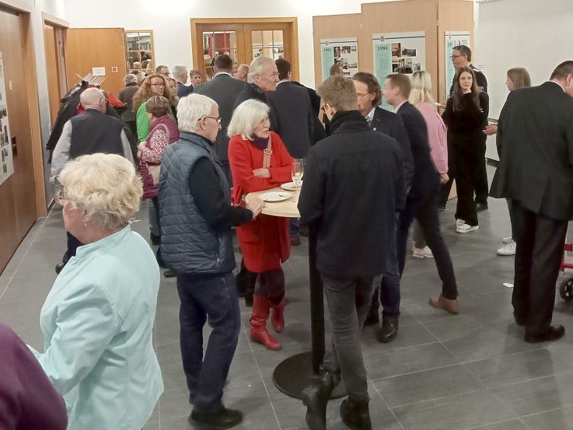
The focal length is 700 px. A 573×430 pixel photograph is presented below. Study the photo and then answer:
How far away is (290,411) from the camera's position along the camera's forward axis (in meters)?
3.33

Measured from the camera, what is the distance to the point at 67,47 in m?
11.0

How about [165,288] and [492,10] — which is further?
[492,10]

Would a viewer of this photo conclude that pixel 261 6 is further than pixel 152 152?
Yes

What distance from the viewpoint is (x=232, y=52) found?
40.3 ft

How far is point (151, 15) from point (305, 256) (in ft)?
24.4

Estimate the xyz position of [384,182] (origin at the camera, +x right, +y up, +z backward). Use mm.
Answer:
(405, 135, -2881)

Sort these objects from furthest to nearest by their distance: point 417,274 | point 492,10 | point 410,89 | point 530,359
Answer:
point 492,10
point 417,274
point 410,89
point 530,359

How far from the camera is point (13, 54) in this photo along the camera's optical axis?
6.89 metres

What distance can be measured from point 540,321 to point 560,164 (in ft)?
2.96

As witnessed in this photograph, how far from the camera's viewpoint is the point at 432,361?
3811 mm

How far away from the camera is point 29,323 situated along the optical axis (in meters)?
4.55

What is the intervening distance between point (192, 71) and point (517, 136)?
6664 millimetres

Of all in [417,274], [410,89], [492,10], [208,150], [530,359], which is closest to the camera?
[208,150]

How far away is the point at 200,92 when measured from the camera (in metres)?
6.41

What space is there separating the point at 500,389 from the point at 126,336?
226 centimetres

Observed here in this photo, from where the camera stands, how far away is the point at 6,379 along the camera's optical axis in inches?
48.6

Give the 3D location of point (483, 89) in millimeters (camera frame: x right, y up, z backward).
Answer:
(1963, 1249, -6949)

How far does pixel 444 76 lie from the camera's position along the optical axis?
760 cm

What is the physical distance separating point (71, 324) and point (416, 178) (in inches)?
115

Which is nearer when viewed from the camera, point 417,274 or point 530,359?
point 530,359

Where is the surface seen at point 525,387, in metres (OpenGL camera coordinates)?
(1.19, -0.86, -3.47)

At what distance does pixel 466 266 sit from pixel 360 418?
2.64 metres
